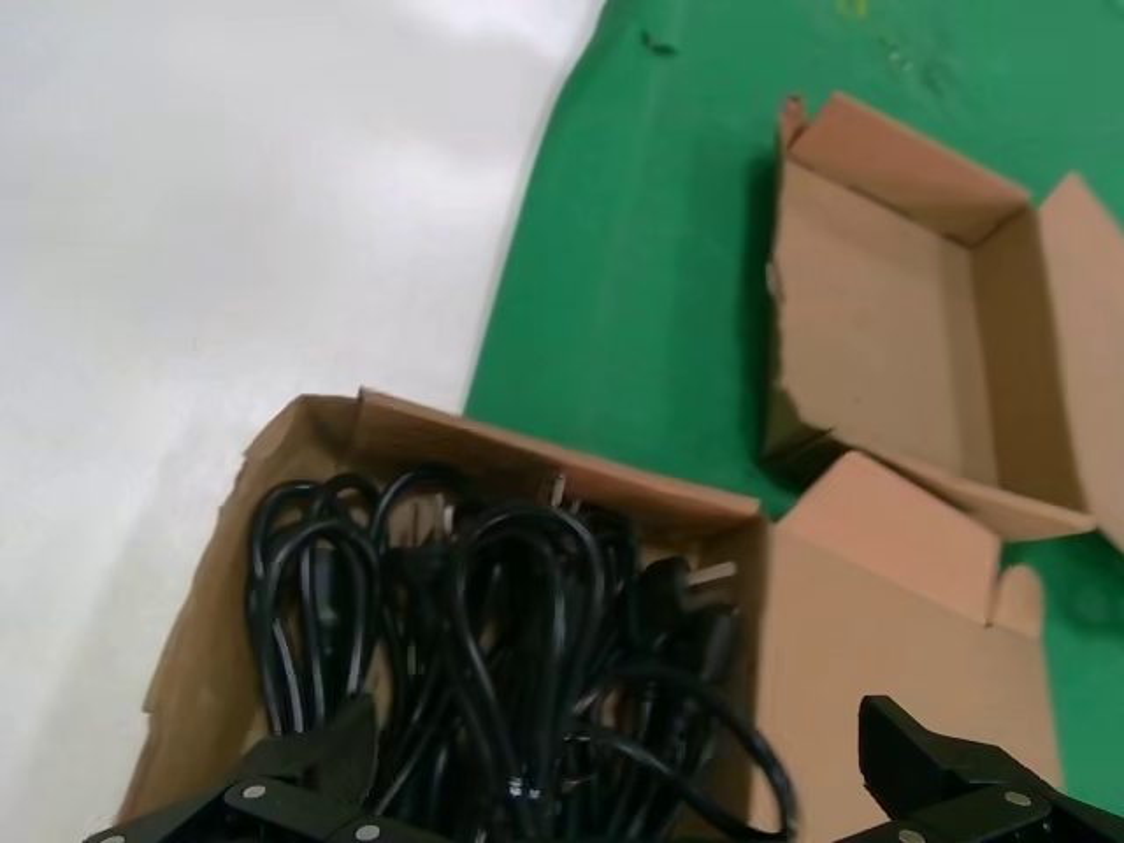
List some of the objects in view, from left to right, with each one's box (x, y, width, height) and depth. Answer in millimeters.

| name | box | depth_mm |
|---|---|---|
| brown cardboard box | [121, 393, 936, 448] | 336 |
| black power cable | [246, 467, 551, 376] | 227 |
| brown cardboard box | [766, 95, 358, 451] | 481 |

